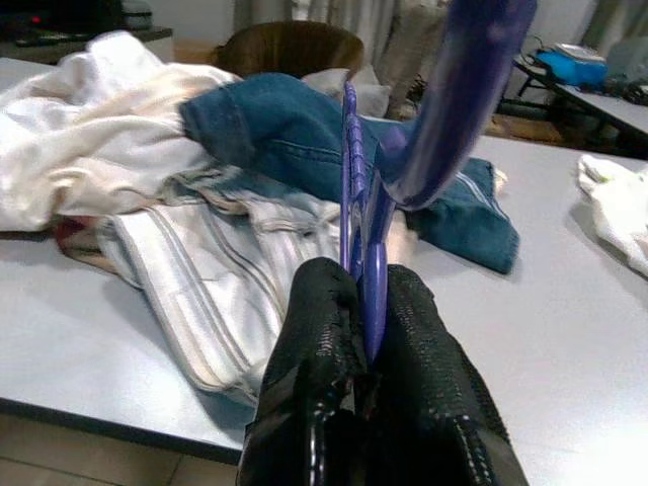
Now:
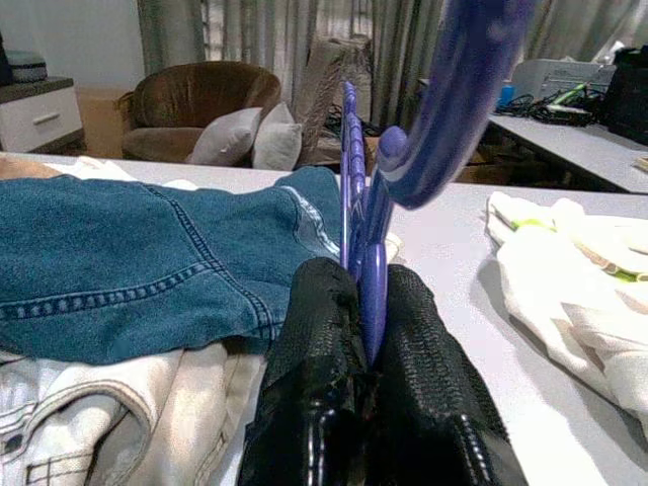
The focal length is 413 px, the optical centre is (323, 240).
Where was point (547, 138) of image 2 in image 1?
[637, 117]
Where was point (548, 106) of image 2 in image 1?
[641, 87]
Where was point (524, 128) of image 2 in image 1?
[614, 106]
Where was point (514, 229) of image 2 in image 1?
[602, 182]
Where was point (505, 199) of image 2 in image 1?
[595, 161]
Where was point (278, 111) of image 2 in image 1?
[366, 74]
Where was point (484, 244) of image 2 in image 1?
[574, 191]
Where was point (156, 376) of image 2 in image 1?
hidden
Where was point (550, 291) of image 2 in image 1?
[635, 222]
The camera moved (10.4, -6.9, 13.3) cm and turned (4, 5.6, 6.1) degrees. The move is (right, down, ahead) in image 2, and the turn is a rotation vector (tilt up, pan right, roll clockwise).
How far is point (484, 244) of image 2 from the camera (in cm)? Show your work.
Same point in image 1: (574, 191)
Lens distortion: small
Without the rotation = (574, 191) rotated by (-4, -5.6, -6.1) degrees = (515, 199)
Shift in y = 199 − 244 = -45 px
Pixels from centre = 199 − 240 = -41 px
Depth = (focal length × move down − pixels from centre × move ahead) ÷ shift = (413 × (-6.9) − (-41) × 13.3) ÷ (-45) = (-2849.7 − (-545.3)) ÷ (-45) = -2304.4 ÷ (-45) = 51.2 cm
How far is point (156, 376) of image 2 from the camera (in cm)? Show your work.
Same point in image 1: hidden, so can't triangulate
Estimated depth ≈ 21.8 cm
